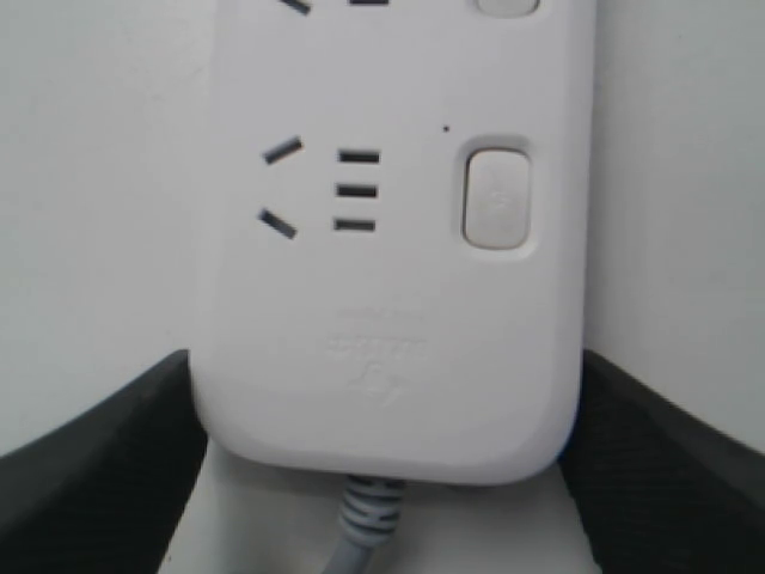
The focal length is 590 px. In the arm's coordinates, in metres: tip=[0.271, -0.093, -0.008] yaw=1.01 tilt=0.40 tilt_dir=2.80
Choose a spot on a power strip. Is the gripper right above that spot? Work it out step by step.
Power strip: pixel (389, 331)
Going straight down, the gripper lands at: (388, 417)
Gap right in the image ≈ 0.001 m
Gap up in the image ≈ 0.019 m
Image right, in the arm's axes = (cos(yaw), sin(yaw)) = (cos(1.01), sin(1.01)) = (0.532, 0.847)
Image up, in the arm's axes = (-sin(yaw), cos(yaw)) = (-0.847, 0.532)
Move = gap right × image right + gap up × image up = 0.001 × (0.532, 0.847) + 0.019 × (-0.847, 0.532) = (-0.016, 0.011) m
New position = tip + move = (0.271, -0.093) + (-0.016, 0.011) = (0.255, -0.082) m
Length of the move = √((-0.016)² + 0.011²) = 0.019 m
Lined up (within 0.02 m)? 0.019 < 0.02, so yes
